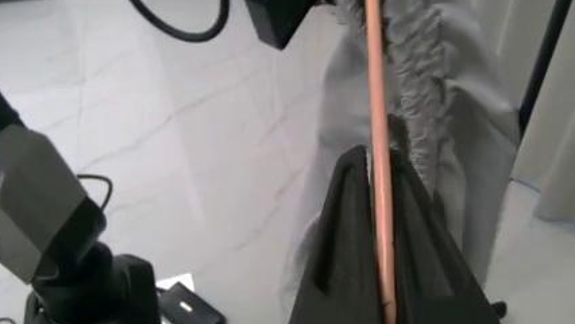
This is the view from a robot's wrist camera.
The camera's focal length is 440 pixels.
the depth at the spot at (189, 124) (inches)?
It's 80.6 in away.
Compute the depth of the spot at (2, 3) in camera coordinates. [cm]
It's about 329.8 cm away.
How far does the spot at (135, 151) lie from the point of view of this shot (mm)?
Estimated at 1913 mm.
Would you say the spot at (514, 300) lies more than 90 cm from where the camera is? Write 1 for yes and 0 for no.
1
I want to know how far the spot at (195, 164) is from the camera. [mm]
That's 1830 mm.
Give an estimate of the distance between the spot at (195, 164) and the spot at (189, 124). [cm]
roughly 28.8 cm
